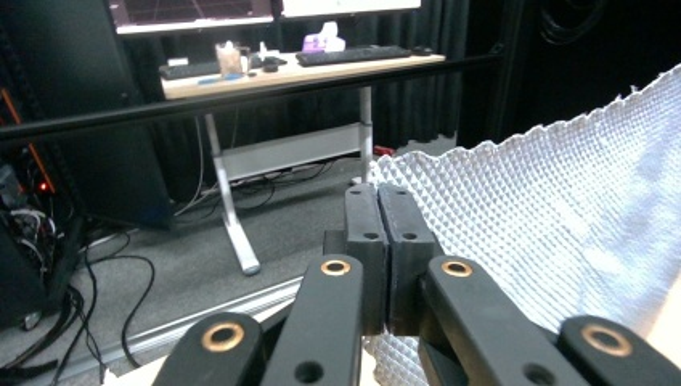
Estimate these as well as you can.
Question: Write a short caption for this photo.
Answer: A black robotic gripper is held closed beside a textured white cloth, with a computer desk in the background.

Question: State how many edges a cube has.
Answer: 12 edges

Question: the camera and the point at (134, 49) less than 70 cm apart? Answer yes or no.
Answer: no

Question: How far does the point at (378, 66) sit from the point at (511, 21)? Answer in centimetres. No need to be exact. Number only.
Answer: 51

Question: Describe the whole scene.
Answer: A closed black gripper reaches into view from the bottom, next to a pale, quilted-looking cloth on the right. Behind it, a desk with keyboards and other small items stands below two screens, in front of dark curtains. Black cables run across the grey carpet on the left.

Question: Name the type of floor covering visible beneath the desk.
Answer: Grey carpet

